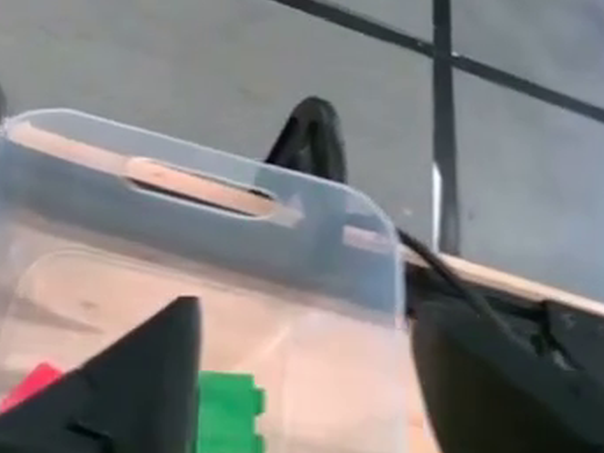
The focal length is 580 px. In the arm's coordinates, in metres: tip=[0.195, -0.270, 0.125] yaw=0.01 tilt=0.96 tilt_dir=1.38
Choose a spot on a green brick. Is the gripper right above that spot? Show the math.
Green brick: pixel (229, 424)
Where the gripper would land: (202, 438)
Error right in the image ≈ 0.009 m
Error up in the image ≈ 0.005 m
Image right, in the arm's axes = (cos(yaw), sin(yaw)) = (cos(0.01), sin(0.01)) = (1.000, 0.010)
Image up, in the arm's axes = (-sin(yaw), cos(yaw)) = (-0.010, 1.000)
Move = error right * image right + error up * image up = 0.009 * (1.000, 0.010) + 0.005 * (-0.010, 1.000) = (0.009, 0.005) m
Target = tip + move = (0.195, -0.270) + (0.009, 0.005) = (0.204, -0.265) m
Length of the move = sqrt(0.009^2 + 0.005^2) = 0.010 m
Lined up (within 0.02 m)? 0.010 < 0.02, so yes
